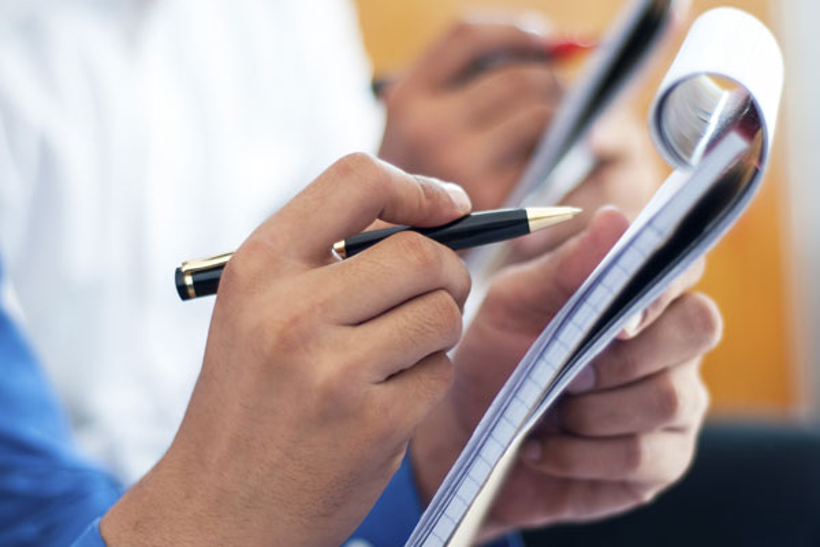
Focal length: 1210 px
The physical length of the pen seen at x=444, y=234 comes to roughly 12.3 cm.
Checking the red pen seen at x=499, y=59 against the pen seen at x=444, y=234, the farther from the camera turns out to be the red pen.
